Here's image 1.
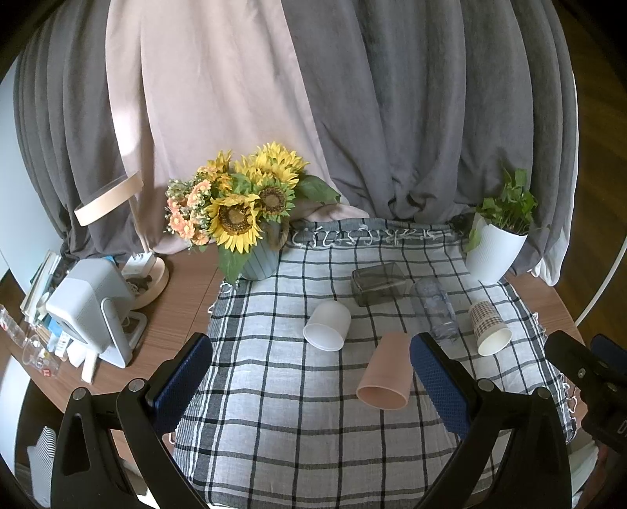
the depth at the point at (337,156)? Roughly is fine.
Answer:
About 22 in
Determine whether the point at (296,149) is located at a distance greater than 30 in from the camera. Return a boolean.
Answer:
False
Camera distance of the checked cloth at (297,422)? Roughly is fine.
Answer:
About 12 in
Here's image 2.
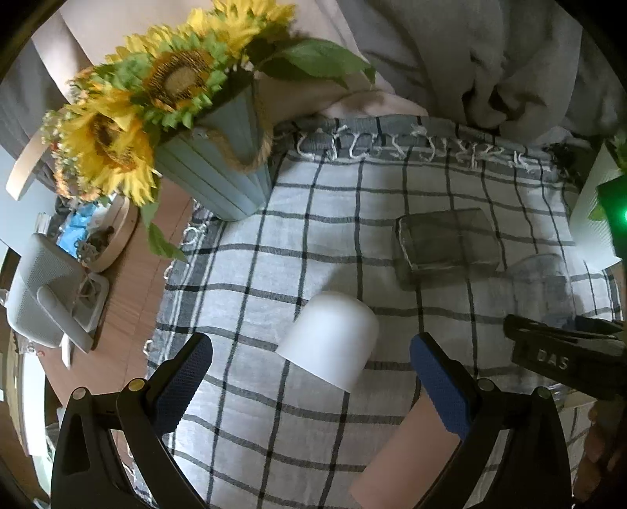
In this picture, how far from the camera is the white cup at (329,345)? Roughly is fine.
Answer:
About 6 in
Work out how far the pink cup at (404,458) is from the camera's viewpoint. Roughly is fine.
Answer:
About 4 in
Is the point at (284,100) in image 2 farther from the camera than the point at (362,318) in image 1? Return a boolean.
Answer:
False
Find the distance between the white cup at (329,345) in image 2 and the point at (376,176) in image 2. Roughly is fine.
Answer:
About 9 in
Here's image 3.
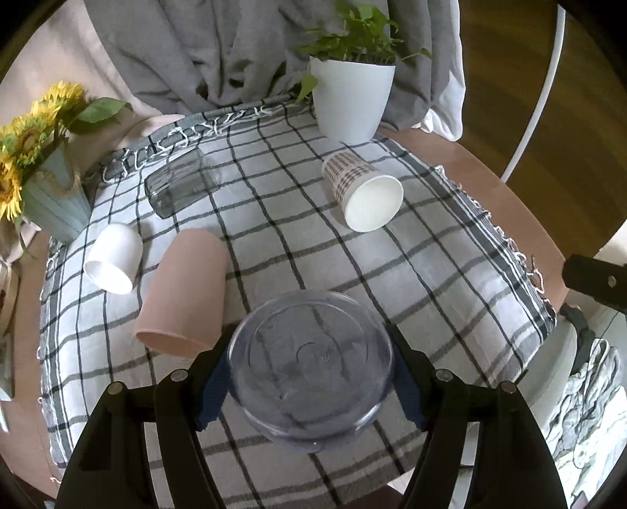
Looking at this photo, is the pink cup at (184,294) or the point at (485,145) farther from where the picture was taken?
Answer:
The point at (485,145)
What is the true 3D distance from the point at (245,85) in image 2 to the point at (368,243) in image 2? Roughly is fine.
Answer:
About 8 in
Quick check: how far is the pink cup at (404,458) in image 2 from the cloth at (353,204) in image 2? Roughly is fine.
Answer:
About 11 in
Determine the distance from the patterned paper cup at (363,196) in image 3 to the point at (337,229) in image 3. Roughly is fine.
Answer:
About 2 in
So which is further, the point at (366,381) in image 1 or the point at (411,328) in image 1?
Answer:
The point at (411,328) in image 1
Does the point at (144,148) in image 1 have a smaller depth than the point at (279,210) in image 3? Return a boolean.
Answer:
False
